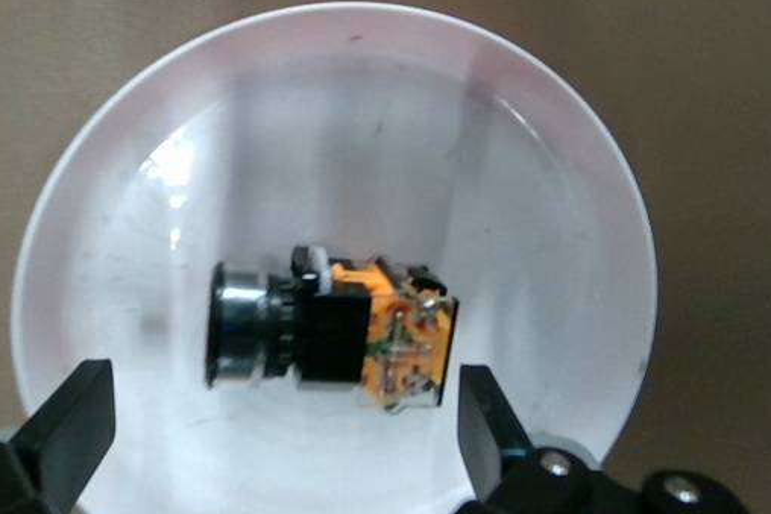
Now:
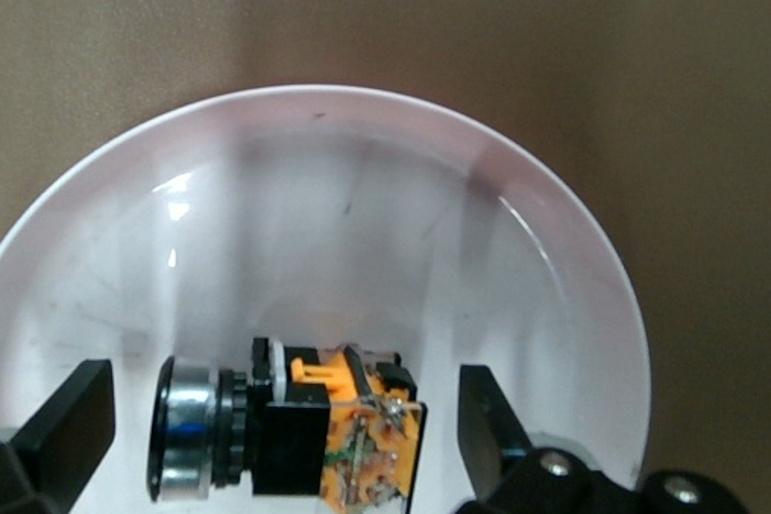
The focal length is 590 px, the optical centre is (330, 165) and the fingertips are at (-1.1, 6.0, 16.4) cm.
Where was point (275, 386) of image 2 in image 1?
[321, 280]
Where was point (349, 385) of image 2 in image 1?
[385, 285]
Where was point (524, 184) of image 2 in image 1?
[538, 98]
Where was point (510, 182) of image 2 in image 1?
[524, 97]
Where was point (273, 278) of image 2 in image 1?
[312, 193]
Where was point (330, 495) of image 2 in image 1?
[370, 382]
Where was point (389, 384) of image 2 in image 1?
[421, 285]
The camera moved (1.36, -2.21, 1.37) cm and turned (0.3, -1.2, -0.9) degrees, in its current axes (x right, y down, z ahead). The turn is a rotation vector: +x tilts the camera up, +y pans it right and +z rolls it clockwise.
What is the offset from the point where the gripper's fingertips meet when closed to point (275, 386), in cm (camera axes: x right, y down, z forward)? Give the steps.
Same point in image 1: (321, 280)
Lens distortion: small
With the camera's turn undone = (321, 280) rotated by (-0.3, 1.2, 0.9) degrees = (332, 283)
Shift in y = 283 - 386 = -103 px
Pixels from centre = 283 - 165 = 118 px
Depth = (focal length * move down - pixels from centre * move ahead) / shift = (590 * (-2.21) - 118 * 1.37) / (-103) = (-1303.9 - 161.66) / (-103) = -1465.56 / (-103) = 14.2 cm
Right of the camera = (x - centre x) * depth / focal length = (275 - 330) * 14.2 / 590 = -1.3 cm
Down from the camera = (y - centre y) * depth / focal length = (386 - 165) * 14.2 / 590 = 5.3 cm
Offset = (right, down, depth) - fingertips = (-1.3, 5.3, 14.2) - (-1.1, 6.0, 16.4) = (-0.2, -0.7, -2.2) cm
Between the fingers? yes
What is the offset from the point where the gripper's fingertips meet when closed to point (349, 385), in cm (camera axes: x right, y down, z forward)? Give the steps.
Same point in image 1: (385, 285)
Lens distortion: small
With the camera's turn undone = (385, 285) rotated by (-0.3, 1.2, 0.9) degrees = (396, 289)
Shift in y = 289 - 385 = -96 px
Pixels from centre = 289 - 165 = 124 px
Depth = (focal length * move down - pixels from centre * move ahead) / shift = (590 * (-2.21) - 124 * 1.37) / (-96) = (-1303.9 - 169.88) / (-96) = -1473.78 / (-96) = 15.4 cm
Right of the camera = (x - centre x) * depth / focal length = (349 - 330) * 15.4 / 590 = 0.5 cm
Down from the camera = (y - centre y) * depth / focal length = (385 - 165) * 15.4 / 590 = 5.7 cm
Offset = (right, down, depth) - fingertips = (0.5, 5.7, 15.4) - (-1.1, 6.0, 16.4) = (1.6, -0.3, -1.0) cm
Between the fingers? yes
